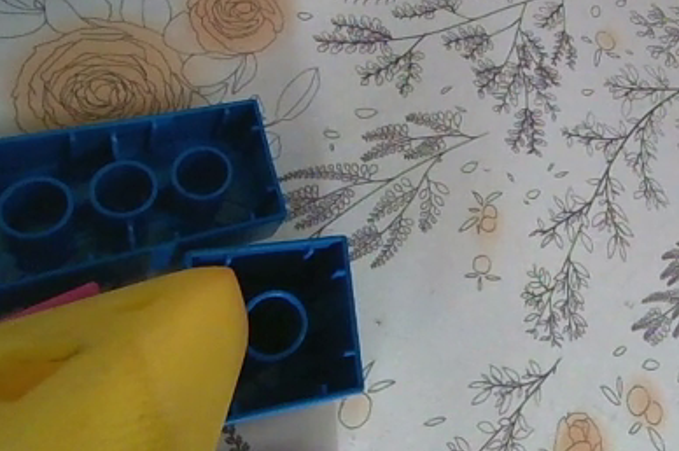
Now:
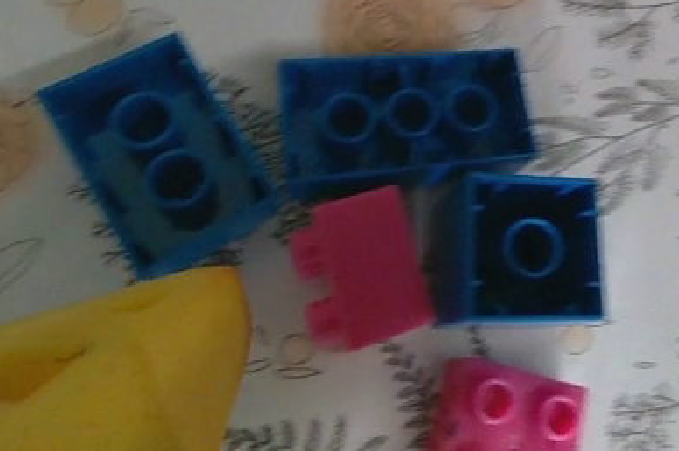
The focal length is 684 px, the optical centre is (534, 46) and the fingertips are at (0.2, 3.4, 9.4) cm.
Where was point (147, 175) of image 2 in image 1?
out of view
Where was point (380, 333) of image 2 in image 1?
out of view
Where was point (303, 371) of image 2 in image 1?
out of view
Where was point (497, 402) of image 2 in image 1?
out of view
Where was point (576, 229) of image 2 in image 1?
[329, 294]
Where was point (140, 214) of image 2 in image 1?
out of view
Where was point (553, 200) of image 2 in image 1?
[299, 265]
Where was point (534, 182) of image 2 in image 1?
[273, 249]
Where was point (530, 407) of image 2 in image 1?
out of view
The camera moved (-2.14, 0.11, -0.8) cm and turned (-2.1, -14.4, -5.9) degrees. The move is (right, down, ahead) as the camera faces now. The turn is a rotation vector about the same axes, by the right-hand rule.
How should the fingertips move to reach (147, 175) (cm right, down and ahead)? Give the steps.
Match in image 1: out of view, so can't triangulate
Estimated depth ~ 14.8 cm
Right of the camera = (x - centre x) * depth / focal length = (147 - 534) * 14.8 / 684 = -8.4 cm
Down from the camera = (y - centre y) * depth / focal length = (175 - 46) * 14.8 / 684 = 2.8 cm
Offset = (right, down, depth) - fingertips = (-8.4, 2.8, 14.8) - (0.2, 3.4, 9.4) = (-8.6, -0.6, 5.4) cm
Between the fingers? no
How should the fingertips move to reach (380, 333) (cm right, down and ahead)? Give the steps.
Match in image 1: out of view, so can't triangulate
Estimated depth ~ 14.3 cm
Right of the camera = (x - centre x) * depth / focal length = (380 - 534) * 14.3 / 684 = -3.2 cm
Down from the camera = (y - centre y) * depth / focal length = (333 - 46) * 14.3 / 684 = 6.0 cm
Offset = (right, down, depth) - fingertips = (-3.2, 6.0, 14.3) - (0.2, 3.4, 9.4) = (-3.4, 2.6, 4.9) cm
Between the fingers? no
